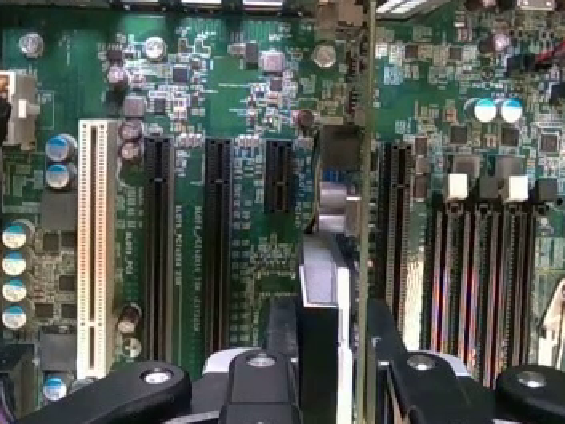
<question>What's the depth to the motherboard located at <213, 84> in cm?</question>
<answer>21.6cm</answer>
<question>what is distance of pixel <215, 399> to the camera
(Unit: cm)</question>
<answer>11.0cm</answer>
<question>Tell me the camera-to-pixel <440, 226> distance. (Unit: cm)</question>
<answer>22.6cm</answer>
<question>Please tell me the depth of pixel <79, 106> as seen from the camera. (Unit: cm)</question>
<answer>21.4cm</answer>
